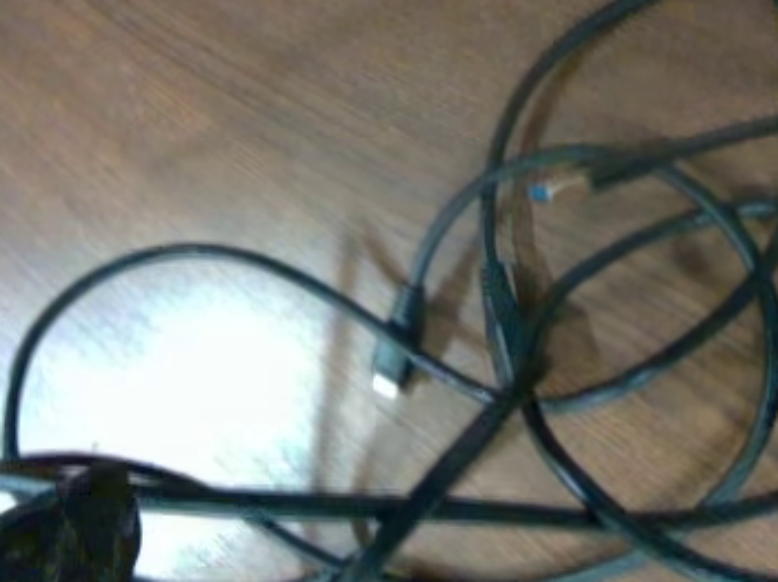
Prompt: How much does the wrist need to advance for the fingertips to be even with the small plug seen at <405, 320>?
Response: It's 6.4 inches.

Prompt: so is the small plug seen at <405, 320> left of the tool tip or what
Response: Yes.

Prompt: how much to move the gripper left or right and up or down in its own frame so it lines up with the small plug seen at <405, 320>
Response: Move the gripper 1.1 inches to the left and 2.5 inches down.

